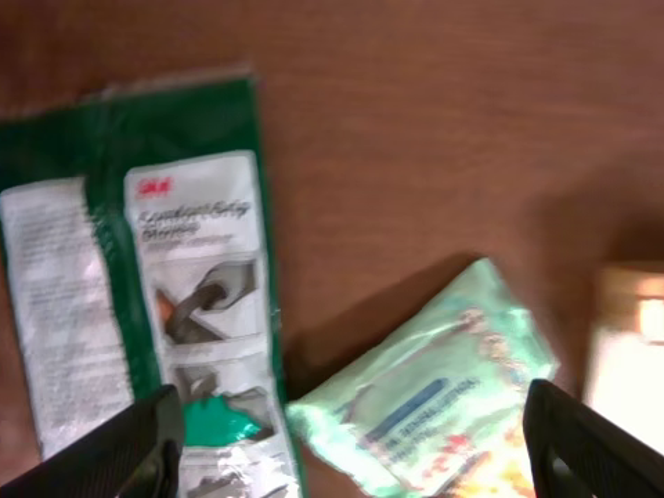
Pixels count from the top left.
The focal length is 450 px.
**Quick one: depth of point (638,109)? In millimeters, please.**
Point (638,109) sits about 229 mm away.

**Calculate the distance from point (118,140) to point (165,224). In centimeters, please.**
Straight line: 5.0 cm.

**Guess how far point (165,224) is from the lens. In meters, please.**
Approximately 0.216 m.

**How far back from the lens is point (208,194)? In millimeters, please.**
It's roughly 218 mm from the lens.

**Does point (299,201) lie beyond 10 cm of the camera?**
Yes

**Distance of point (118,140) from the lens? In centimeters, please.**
Around 22.6 cm.

